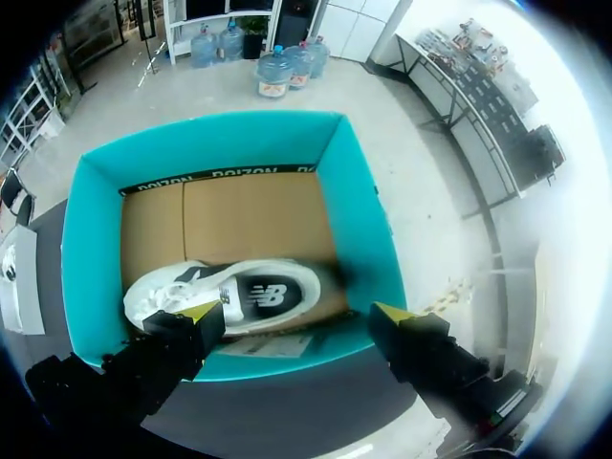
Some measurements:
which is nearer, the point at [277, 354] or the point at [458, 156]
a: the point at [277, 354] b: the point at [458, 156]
a: the point at [277, 354]
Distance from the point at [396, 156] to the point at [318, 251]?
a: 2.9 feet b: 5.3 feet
b: 5.3 feet
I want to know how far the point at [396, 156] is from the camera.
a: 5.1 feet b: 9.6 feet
a: 5.1 feet
